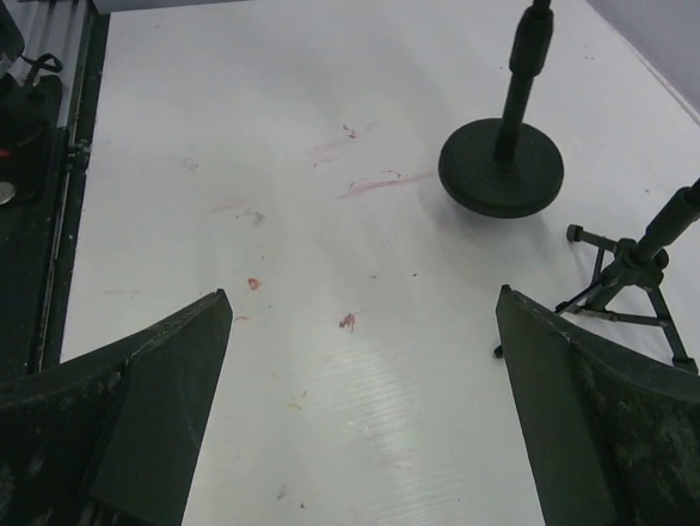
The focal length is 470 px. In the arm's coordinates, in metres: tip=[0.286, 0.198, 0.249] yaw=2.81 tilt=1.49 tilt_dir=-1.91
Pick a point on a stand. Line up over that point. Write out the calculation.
Stand: at (502, 167)
Going straight down, the gripper lands at: (352, 458)
Offset right in the image: about 0.123 m
Offset up in the image: about 0.217 m
Image right, in the arm's axes = (cos(yaw), sin(yaw)) = (cos(2.81), sin(2.81)) = (-0.946, 0.326)
Image up, in the arm's axes = (-sin(yaw), cos(yaw)) = (-0.326, -0.946)
Move = offset right * image right + offset up * image up = 0.123 * (-0.946, 0.326) + 0.217 * (-0.326, -0.946) = (-0.187, -0.165) m
New position = tip + move = (0.286, 0.198) + (-0.187, -0.165) = (0.099, 0.033) m
Distance to move = sqrt((-0.187)^2 + (-0.165)^2) = 0.249 m
Lined up to begin with (within 0.02 m)? 0.249 >= 0.02, so no
